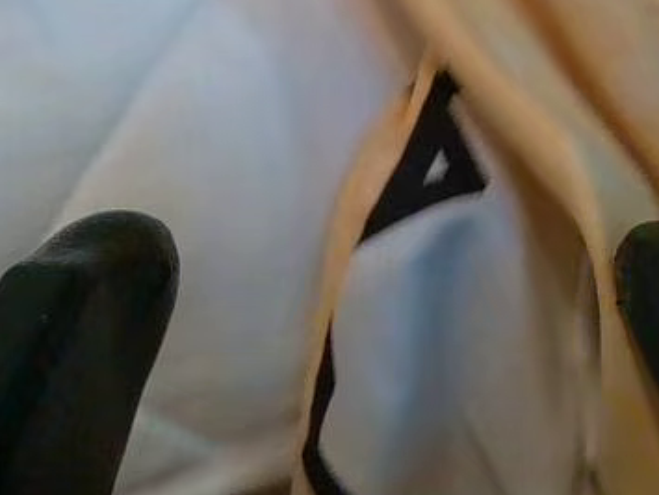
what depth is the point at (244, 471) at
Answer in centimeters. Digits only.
16.4
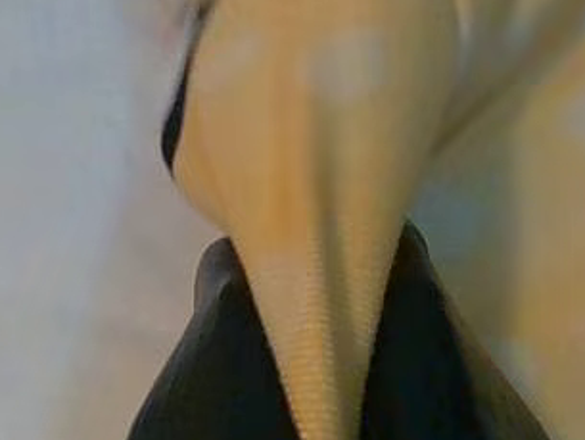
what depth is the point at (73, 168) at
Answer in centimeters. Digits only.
33.6
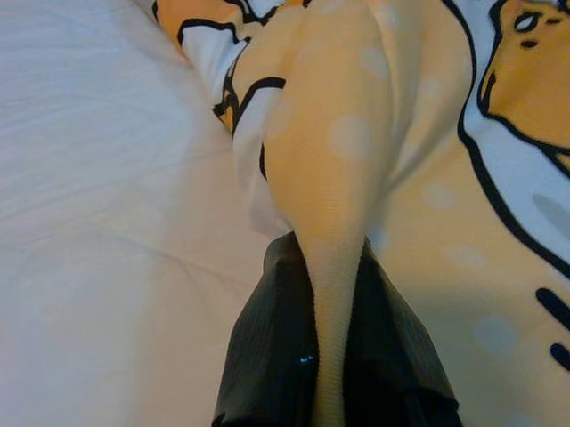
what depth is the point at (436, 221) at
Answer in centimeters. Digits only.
10.6
